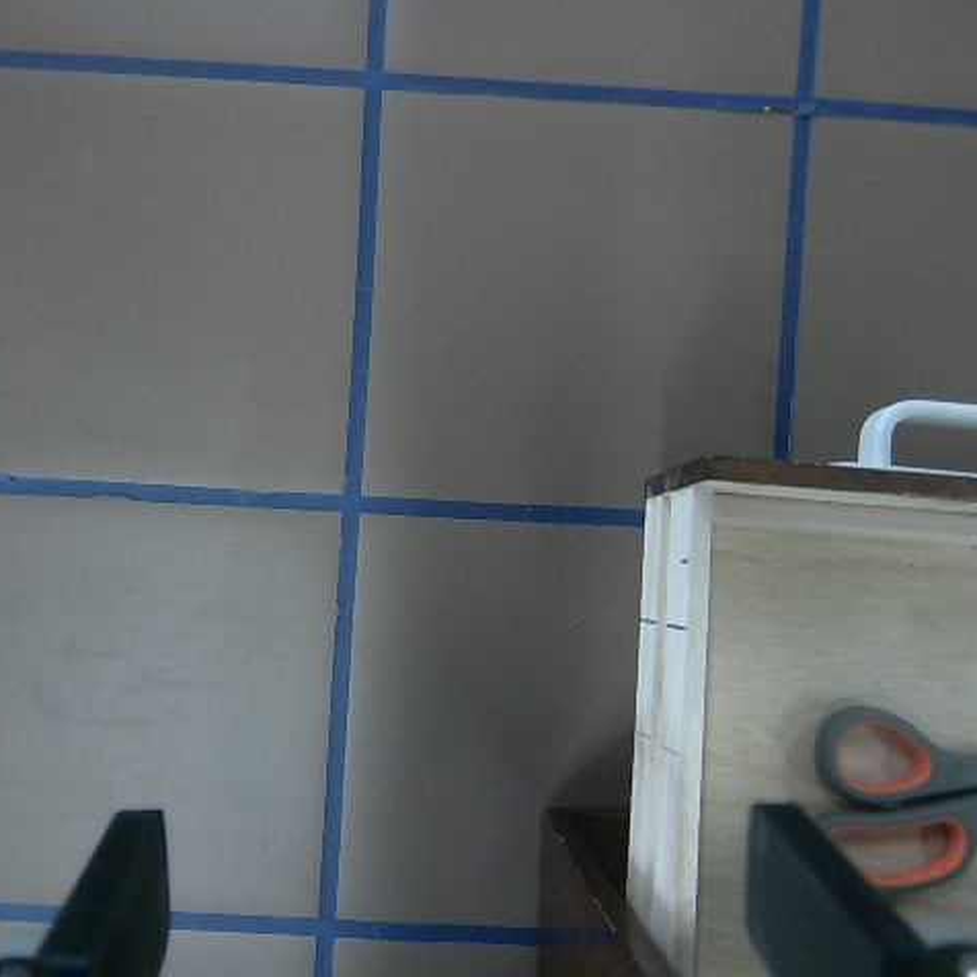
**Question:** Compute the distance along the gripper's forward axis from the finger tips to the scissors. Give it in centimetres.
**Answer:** 23.6

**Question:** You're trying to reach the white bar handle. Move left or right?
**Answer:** right

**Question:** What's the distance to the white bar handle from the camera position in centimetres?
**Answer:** 39.3

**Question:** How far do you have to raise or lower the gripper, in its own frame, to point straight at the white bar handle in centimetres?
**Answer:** up 6.4

